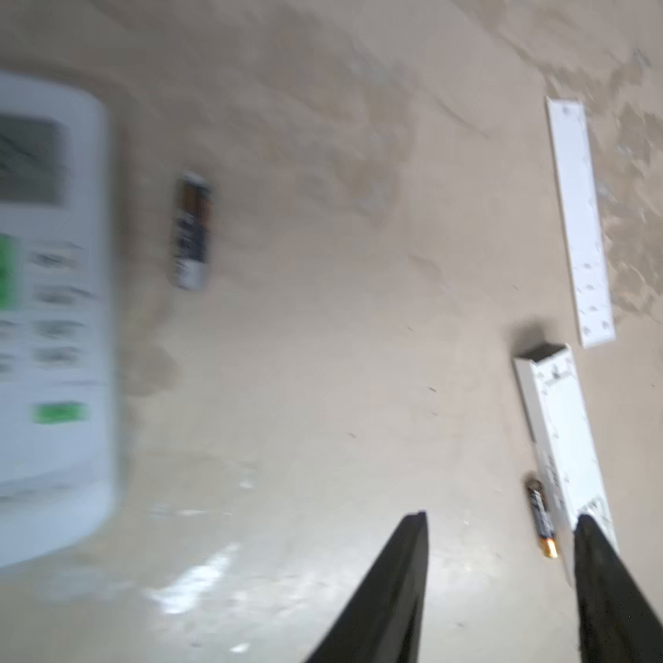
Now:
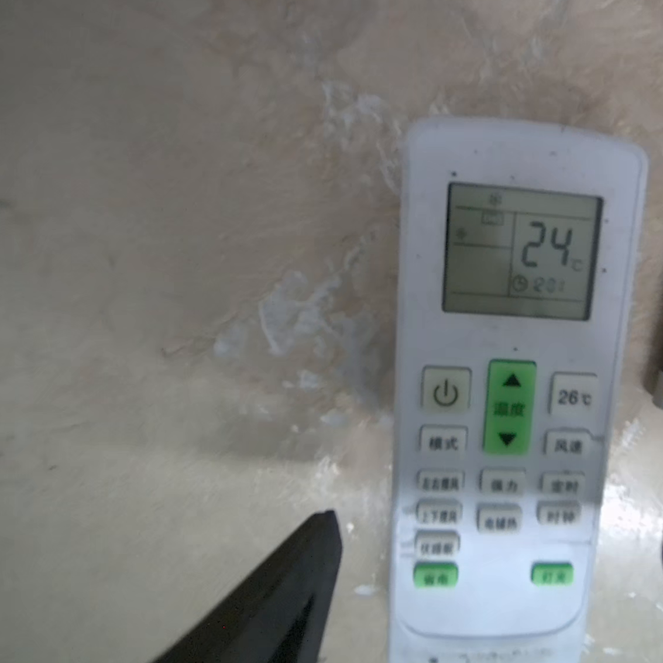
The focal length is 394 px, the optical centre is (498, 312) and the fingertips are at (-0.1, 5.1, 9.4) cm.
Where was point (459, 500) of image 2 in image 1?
out of view
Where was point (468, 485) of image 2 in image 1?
out of view
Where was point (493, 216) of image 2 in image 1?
out of view
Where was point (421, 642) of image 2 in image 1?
out of view
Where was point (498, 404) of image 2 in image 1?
out of view
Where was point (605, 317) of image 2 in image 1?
[79, 204]
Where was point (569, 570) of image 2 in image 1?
[82, 409]
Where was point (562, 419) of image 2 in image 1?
[45, 278]
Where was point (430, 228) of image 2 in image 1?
out of view
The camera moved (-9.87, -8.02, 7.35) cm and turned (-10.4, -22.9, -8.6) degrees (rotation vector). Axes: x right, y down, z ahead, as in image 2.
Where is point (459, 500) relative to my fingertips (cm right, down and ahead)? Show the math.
In image 1: out of view, so can't triangulate
Estimated depth ≈ 9.8 cm
Right of the camera ≈ -1.0 cm
Down from the camera ≈ 4.4 cm
From the fingertips = (right, down, depth) − fingertips = (-1.0, 4.4, 9.8) − (-0.1, 5.1, 9.4) = (-0.9, -0.7, 0.4) cm
Is that point where the fingertips would close? maybe
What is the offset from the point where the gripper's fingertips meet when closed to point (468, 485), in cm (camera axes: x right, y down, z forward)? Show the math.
In image 1: out of view, so can't triangulate
Estimated depth ≈ 9.7 cm
Right of the camera ≈ -0.7 cm
Down from the camera ≈ 4.0 cm
From the fingertips = (right, down, depth) − fingertips = (-0.7, 4.0, 9.7) − (-0.1, 5.1, 9.4) = (-0.6, -1.1, 0.3) cm
Is that point where the fingertips would close? maybe
